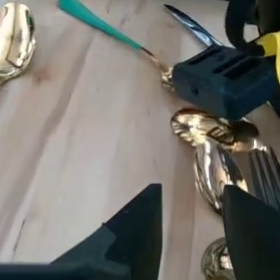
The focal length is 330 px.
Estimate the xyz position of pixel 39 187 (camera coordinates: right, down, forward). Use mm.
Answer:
(-64, 30, 215)

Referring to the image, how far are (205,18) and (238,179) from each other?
19.7 centimetres

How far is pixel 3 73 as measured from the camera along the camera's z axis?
0.264m

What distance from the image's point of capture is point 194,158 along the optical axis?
0.755ft

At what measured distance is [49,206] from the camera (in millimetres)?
208

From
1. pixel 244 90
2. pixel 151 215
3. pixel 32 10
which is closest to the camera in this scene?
pixel 151 215

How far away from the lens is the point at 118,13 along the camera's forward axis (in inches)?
12.96

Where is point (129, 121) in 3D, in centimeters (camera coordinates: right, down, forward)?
(-0.7, -1.5, 25.0)

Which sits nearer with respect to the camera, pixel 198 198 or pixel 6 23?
pixel 198 198

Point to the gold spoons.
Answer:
[216,175]

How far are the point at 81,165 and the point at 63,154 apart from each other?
0.052 ft

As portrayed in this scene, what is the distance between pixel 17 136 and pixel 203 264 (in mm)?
154

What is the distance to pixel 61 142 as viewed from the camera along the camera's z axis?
23.6 cm

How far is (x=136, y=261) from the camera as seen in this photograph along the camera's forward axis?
0.195ft

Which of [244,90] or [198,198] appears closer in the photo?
[244,90]

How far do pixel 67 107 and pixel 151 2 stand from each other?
0.163m

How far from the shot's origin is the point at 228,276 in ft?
0.602

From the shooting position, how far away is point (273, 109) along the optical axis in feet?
0.828
